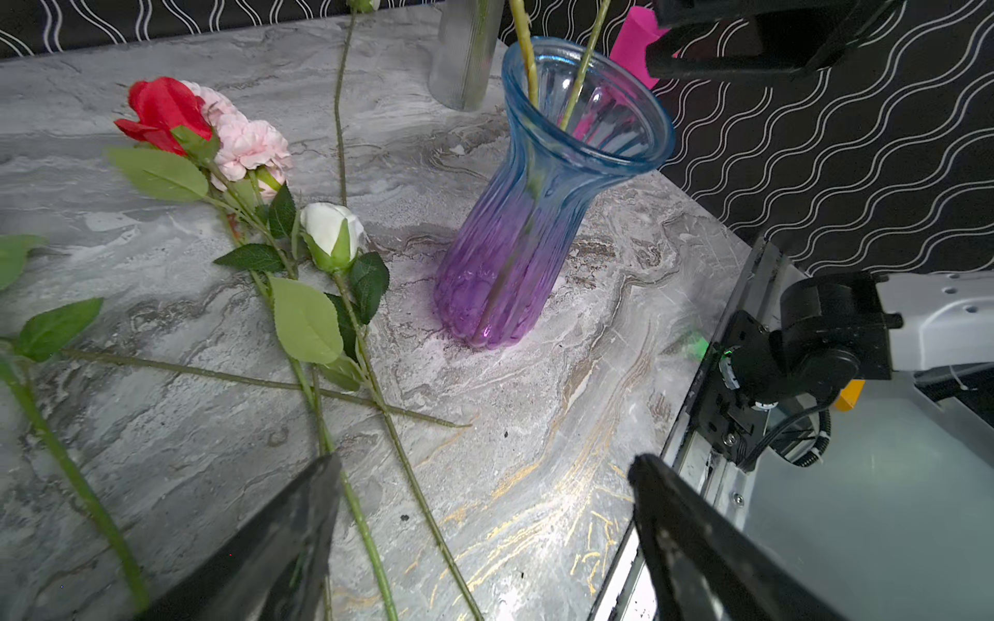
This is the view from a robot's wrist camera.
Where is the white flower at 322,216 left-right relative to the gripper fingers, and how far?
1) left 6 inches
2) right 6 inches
1
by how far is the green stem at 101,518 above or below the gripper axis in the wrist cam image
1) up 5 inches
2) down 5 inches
2
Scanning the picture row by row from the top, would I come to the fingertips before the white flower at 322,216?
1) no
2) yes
1
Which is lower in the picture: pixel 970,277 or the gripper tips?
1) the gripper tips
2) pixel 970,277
1
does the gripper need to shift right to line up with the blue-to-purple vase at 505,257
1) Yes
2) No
1
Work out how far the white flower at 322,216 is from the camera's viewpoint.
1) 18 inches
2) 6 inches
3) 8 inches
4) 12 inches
4
